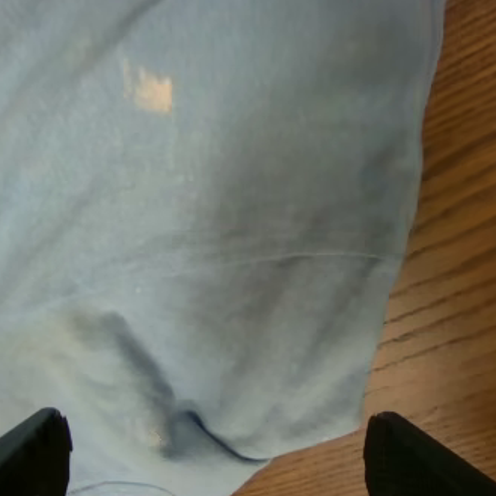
gripper-frame in-plane end effector move to the cloth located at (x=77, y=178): Left: 53 mm, then up: 21 mm
the cloth forward distance from tips along the gripper's axis: 109 mm
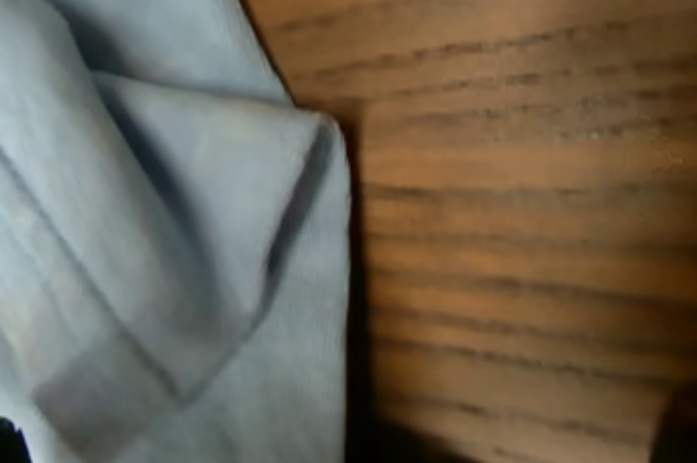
gripper-frame in-plane end effector move to the cloth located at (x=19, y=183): Left: 47 mm, then up: 34 mm
the cloth forward distance from tips along the gripper's axis: 19 mm
